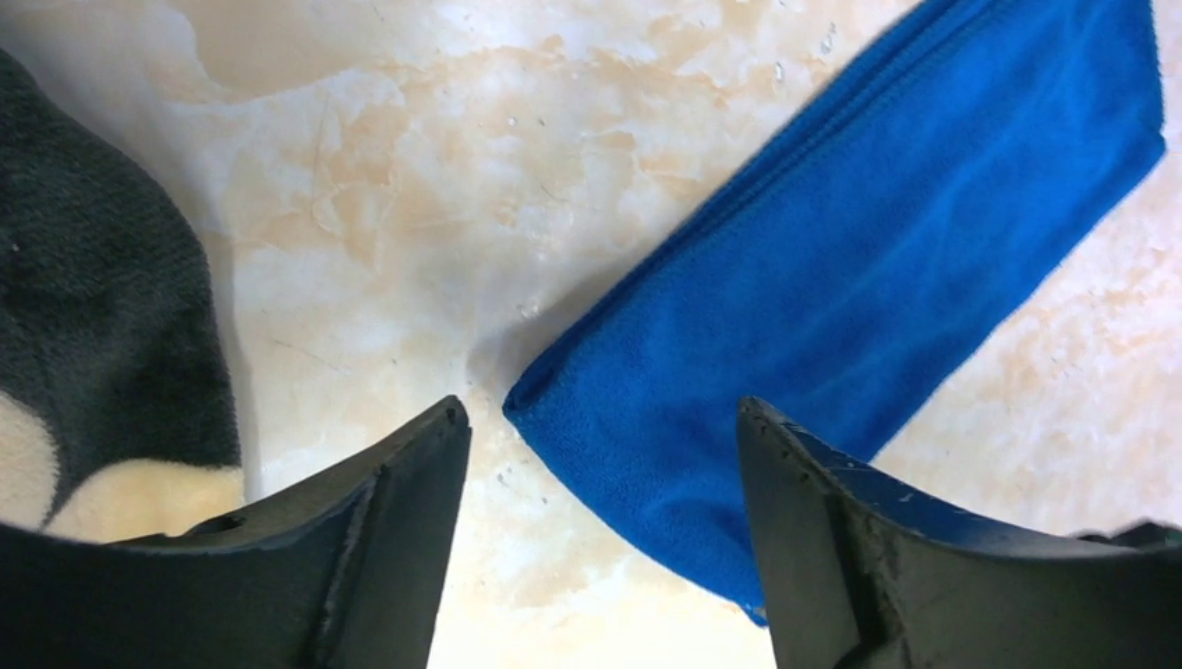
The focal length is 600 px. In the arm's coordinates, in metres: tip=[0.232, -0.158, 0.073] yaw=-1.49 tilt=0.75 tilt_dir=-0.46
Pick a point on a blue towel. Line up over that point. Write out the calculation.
Blue towel: pixel (843, 272)
Going straight down, the gripper lands at: (522, 351)
Gap right in the image ≈ 0.130 m
Gap up in the image ≈ 0.022 m
Image right, in the arm's axes = (cos(yaw), sin(yaw)) = (cos(-1.49), sin(-1.49)) = (0.081, -0.997)
Image up, in the arm's axes = (-sin(yaw), cos(yaw)) = (0.997, 0.081)
Move = gap right · image right + gap up · image up = 0.130 · (0.081, -0.997) + 0.022 · (0.997, 0.081) = (0.032, -0.128) m
New position = tip + move = (0.232, -0.158) + (0.032, -0.128) = (0.264, -0.286) m
Length of the move = √(0.032² + (-0.128)²) = 0.132 m
Lined up before moving (within 0.02 m)? 0.132 ≥ 0.02, so no
